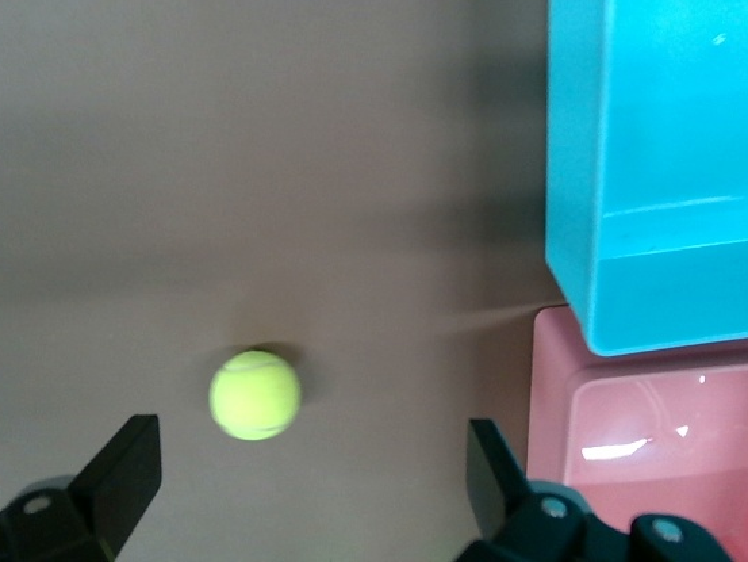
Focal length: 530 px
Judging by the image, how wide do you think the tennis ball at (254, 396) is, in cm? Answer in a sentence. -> Measured across, the tennis ball at (254, 396) comes to 7.2 cm.
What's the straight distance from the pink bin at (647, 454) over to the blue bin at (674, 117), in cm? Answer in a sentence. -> The pink bin at (647, 454) and the blue bin at (674, 117) are 32.4 cm apart.
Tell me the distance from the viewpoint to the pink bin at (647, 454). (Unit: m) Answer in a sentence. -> Along the camera's viewing axis, the pink bin at (647, 454) is 0.495 m out.
